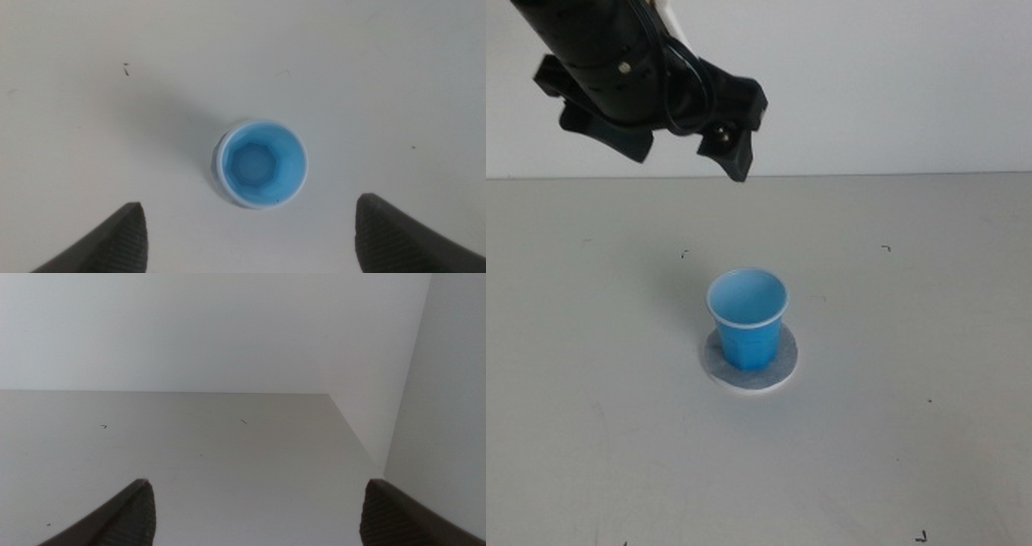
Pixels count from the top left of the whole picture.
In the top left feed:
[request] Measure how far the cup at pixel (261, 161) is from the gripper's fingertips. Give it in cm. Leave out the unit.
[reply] 22.6
